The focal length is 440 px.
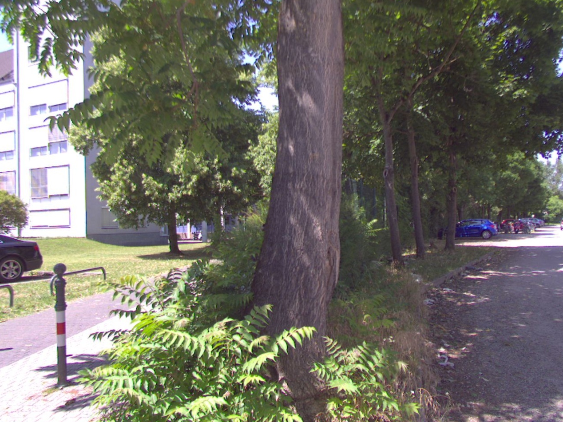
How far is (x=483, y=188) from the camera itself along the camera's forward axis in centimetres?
3277

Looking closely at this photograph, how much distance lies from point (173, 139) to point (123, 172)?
47.5ft

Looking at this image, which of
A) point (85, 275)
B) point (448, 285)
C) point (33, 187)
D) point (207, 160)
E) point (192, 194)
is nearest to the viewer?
point (448, 285)

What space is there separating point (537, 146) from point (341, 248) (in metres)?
17.3

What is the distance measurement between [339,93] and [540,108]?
14.9 meters

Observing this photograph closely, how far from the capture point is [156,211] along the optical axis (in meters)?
17.8

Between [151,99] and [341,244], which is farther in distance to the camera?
[151,99]

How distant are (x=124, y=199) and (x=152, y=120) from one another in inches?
598

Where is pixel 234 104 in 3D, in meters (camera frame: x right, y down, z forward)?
(-0.42, -0.92, 3.96)

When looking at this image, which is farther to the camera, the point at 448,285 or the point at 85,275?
the point at 85,275

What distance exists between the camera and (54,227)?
3314 centimetres

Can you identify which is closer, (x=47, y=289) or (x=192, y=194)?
(x=47, y=289)

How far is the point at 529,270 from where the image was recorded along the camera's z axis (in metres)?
11.4

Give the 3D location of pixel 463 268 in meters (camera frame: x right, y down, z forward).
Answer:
(4.67, 1.44, 11.19)

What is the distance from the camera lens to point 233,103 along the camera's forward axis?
155 inches

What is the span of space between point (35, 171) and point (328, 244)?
3641 cm

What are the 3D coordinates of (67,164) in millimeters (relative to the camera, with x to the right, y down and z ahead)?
(-15407, -3243, 32507)

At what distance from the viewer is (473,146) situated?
46.8 ft

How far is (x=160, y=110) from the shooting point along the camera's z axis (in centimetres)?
369

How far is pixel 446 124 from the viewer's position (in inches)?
475

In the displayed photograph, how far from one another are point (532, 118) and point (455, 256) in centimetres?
531

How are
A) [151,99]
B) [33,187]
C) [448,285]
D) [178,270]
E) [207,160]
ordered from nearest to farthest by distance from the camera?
[151,99]
[448,285]
[178,270]
[207,160]
[33,187]

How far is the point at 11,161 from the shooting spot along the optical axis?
37885mm
